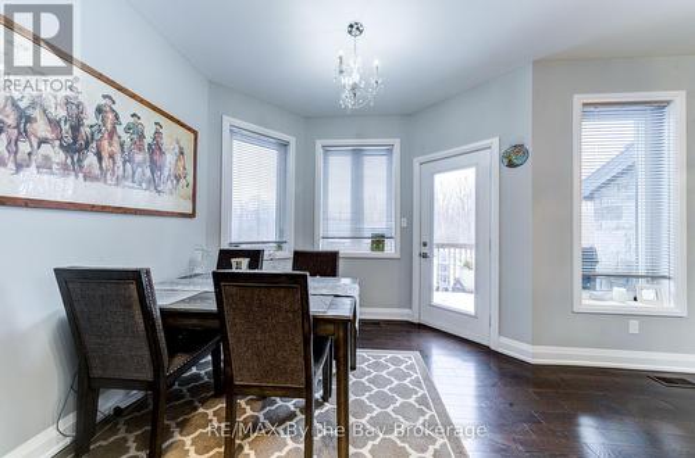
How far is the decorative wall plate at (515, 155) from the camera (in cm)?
301.8
